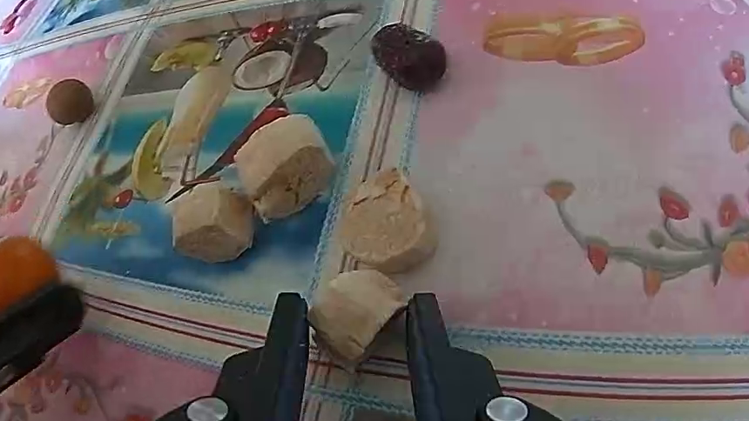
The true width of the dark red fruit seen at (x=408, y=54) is 1.7 cm.
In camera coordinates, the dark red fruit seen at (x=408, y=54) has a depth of 15.9 cm.
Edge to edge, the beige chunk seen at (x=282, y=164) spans 2.6 cm.
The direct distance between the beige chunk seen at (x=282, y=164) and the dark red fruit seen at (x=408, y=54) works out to 5.1 cm.
